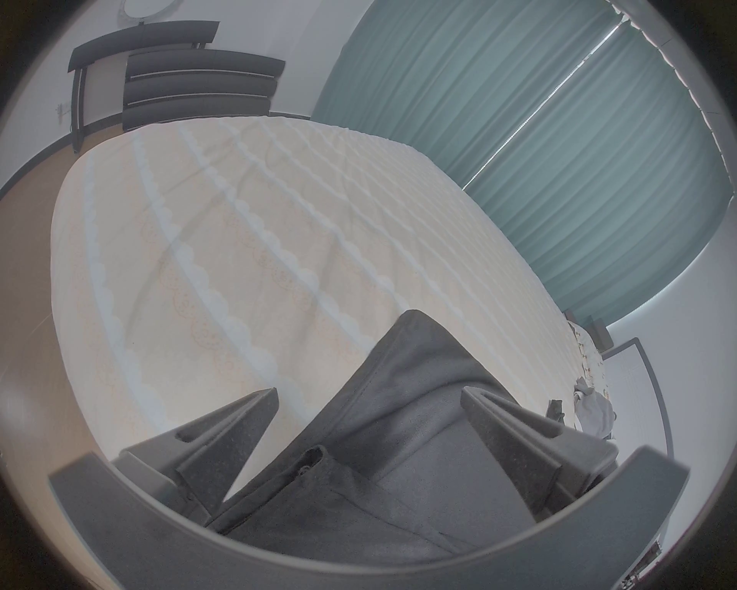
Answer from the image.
Q1. Which is nearest the camera out of pixel (502, 272) and pixel (333, 194)?
Options: pixel (502, 272) | pixel (333, 194)
A1. pixel (333, 194)

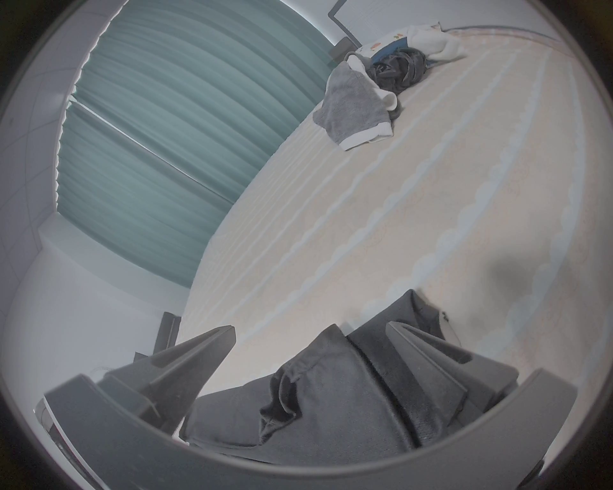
Q2. Which is nearest the camera out of pixel (221, 263) and pixel (421, 214)?
Options: pixel (221, 263) | pixel (421, 214)
A2. pixel (421, 214)

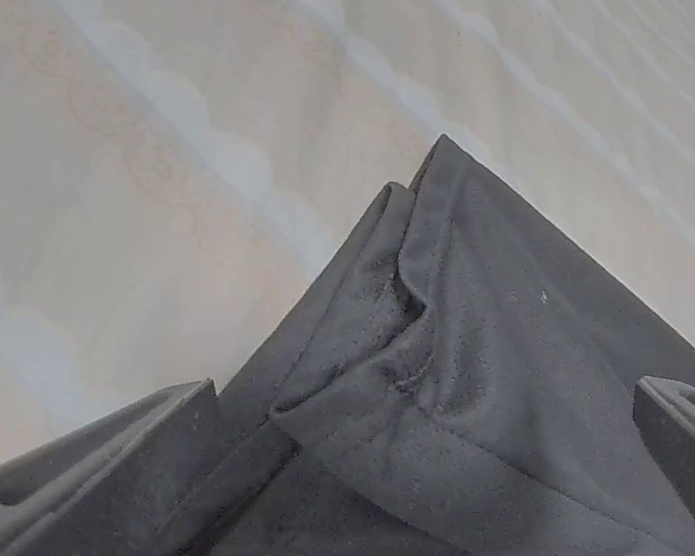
Q3. Which is nearest the camera out of pixel (492, 208) and pixel (272, 522)?
Options: pixel (272, 522) | pixel (492, 208)
A3. pixel (272, 522)

